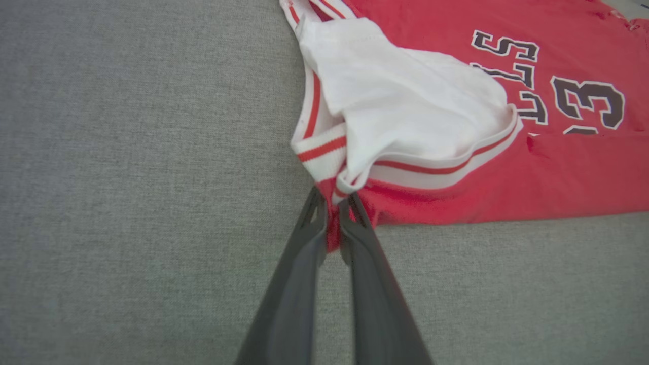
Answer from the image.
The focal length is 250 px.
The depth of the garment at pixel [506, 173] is 6.5 in.
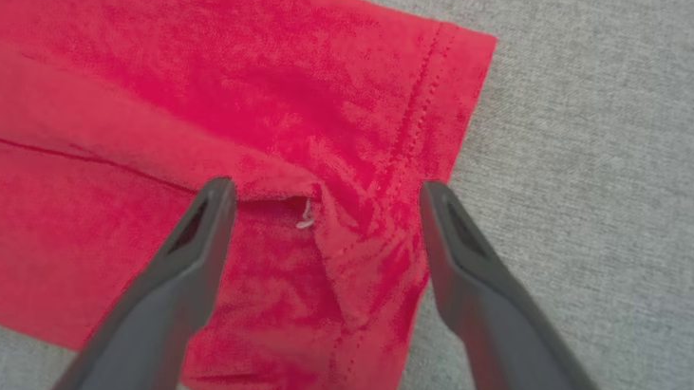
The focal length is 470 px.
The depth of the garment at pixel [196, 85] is 5.9 in.
